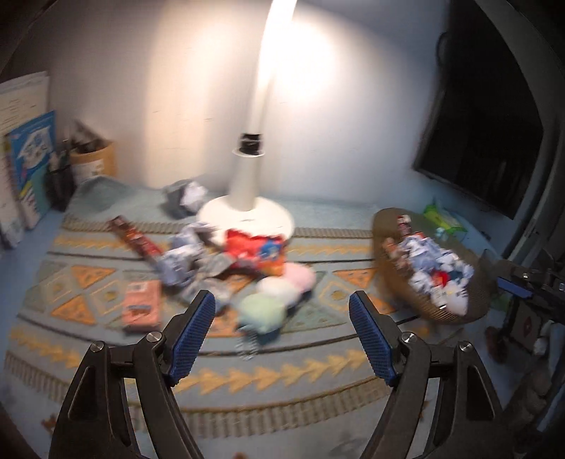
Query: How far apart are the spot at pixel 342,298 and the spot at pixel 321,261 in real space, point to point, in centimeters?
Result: My estimate is 7.3 cm.
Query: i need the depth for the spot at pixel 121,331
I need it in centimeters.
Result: Maybe 17.5 cm.
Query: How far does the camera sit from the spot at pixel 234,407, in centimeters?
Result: It's about 15.1 cm away.
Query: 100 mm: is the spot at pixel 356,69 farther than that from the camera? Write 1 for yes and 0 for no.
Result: 1
